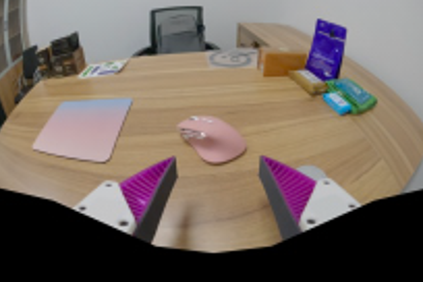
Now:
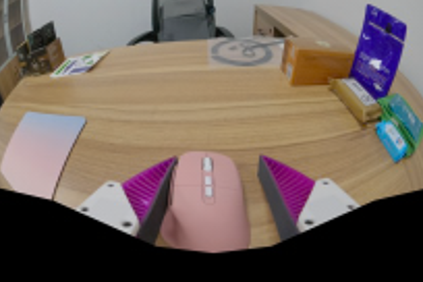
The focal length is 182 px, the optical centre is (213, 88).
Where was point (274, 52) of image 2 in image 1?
[253, 58]
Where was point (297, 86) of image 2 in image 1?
[267, 76]
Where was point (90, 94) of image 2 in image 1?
[127, 86]
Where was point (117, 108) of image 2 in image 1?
[154, 92]
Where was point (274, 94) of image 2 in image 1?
[253, 81]
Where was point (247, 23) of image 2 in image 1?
[231, 39]
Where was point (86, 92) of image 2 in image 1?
[122, 85]
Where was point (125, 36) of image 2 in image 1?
[121, 51]
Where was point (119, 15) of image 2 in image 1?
[116, 32]
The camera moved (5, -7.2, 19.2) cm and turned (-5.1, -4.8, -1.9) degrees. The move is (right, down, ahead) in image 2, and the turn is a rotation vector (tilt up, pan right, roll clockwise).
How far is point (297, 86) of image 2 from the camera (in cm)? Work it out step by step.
Same point in image 1: (267, 76)
Lens distortion: too large to triangulate
Depth ≈ 32.5 cm
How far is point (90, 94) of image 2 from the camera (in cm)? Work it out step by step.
Same point in image 1: (127, 86)
Lens distortion: too large to triangulate
Depth ≈ 31.9 cm
